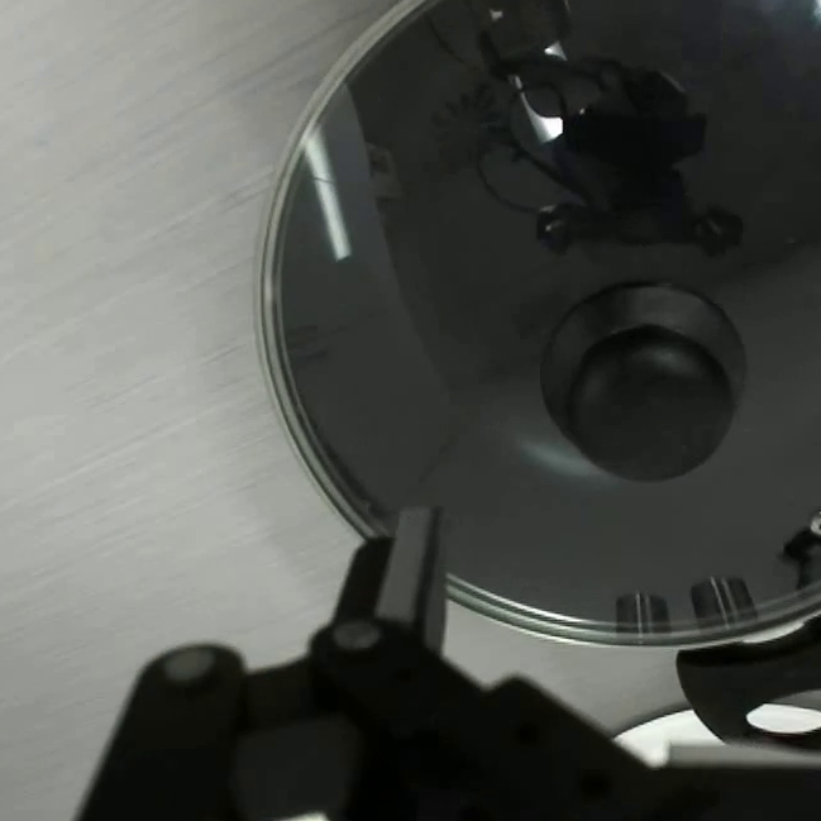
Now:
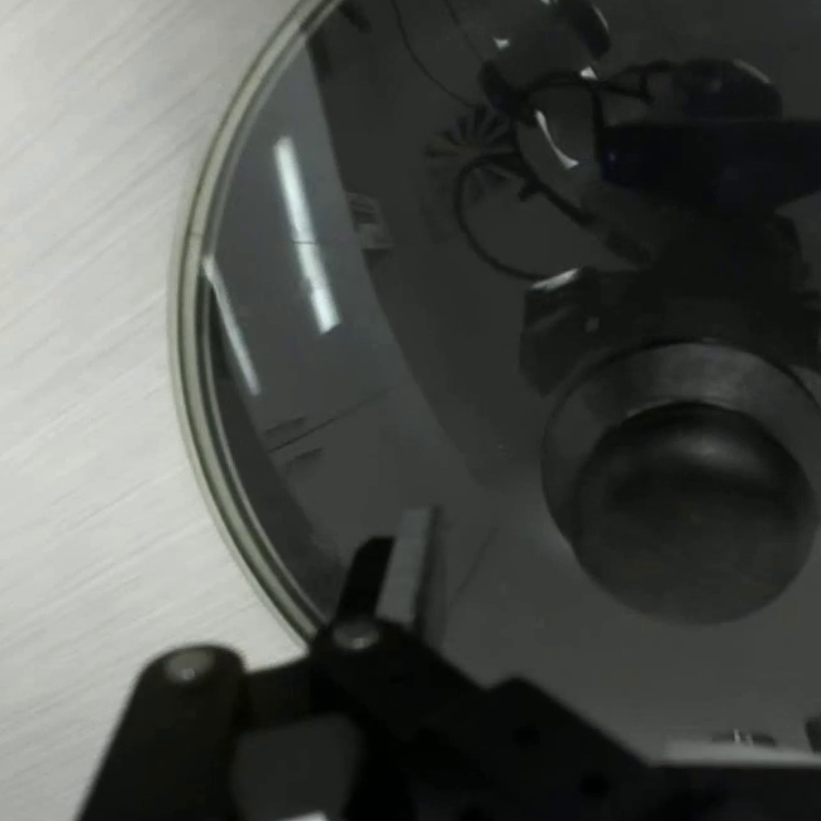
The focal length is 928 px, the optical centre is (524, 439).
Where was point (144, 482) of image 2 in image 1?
[154, 375]
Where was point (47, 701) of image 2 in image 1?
[36, 569]
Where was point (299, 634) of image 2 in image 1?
[329, 491]
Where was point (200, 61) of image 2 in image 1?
[248, 18]
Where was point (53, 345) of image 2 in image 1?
[84, 249]
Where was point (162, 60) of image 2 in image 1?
[214, 13]
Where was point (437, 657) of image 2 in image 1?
on the gripper
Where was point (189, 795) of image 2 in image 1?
on the gripper
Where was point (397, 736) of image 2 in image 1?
on the gripper
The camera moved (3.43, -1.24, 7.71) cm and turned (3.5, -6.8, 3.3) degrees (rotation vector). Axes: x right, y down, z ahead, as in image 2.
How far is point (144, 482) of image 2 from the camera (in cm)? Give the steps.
Same point in image 1: (154, 375)
Lens distortion: small
With the camera's turn undone = (154, 375) rotated by (-3.5, 6.8, -3.3) degrees = (276, 451)
Shift in x = 276 - 144 = 132 px
Pixels from centre = 276 - 524 = -248 px
Depth = (focal length * move right - pixels from centre * move ahead) / shift = (928 * 3.43 - (-248) * 7.71) / 132 = (3183.04 - (-1912.08)) / 132 = 5095.12 / 132 = 38.6 cm
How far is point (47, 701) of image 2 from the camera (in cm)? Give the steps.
Same point in image 1: (36, 569)
Lens distortion: small
With the camera's turn undone = (36, 569) rotated by (-3.5, 6.8, -3.3) degrees = (174, 643)
Shift in x = 174 - 47 = 127 px
Pixels from centre = 174 - 524 = -350 px
Depth = (focal length * move right - pixels from centre * move ahead) / shift = (928 * 3.43 - (-350) * 7.71) / 127 = (3183.04 - (-2698.5)) / 127 = 5881.54 / 127 = 46.3 cm
